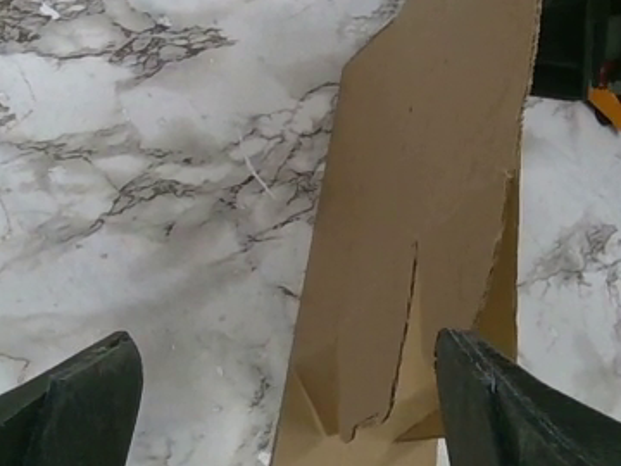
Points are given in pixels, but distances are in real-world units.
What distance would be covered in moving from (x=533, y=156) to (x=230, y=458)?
0.30 metres

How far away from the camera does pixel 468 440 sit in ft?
0.39

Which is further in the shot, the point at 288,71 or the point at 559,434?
the point at 288,71

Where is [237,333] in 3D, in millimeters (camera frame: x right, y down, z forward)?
(-33, 46, 306)

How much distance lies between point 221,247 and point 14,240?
90mm

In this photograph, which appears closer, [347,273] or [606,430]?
[606,430]

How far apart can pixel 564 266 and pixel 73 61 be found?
1.055ft

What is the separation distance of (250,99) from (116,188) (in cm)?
9.2

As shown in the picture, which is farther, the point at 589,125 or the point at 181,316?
the point at 589,125

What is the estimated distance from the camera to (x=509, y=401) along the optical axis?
98 mm

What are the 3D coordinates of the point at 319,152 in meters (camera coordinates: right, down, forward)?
(0.005, -0.043, 0.365)

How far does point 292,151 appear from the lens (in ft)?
1.17

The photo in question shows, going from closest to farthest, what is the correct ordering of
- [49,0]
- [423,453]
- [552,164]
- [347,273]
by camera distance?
[347,273], [49,0], [423,453], [552,164]

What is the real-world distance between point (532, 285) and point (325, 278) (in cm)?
17.4

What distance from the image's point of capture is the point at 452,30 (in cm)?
24.4

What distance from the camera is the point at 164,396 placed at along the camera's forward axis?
0.919 feet

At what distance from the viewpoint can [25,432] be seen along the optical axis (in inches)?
3.54

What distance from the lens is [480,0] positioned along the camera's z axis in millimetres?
225

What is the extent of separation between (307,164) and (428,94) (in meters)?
0.12

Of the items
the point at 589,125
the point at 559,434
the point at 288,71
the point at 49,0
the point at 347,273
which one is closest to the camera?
the point at 559,434

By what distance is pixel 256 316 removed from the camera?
1.031 feet

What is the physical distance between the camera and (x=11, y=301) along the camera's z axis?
0.859ft

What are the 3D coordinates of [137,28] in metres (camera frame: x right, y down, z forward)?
(-0.084, -0.099, 0.332)
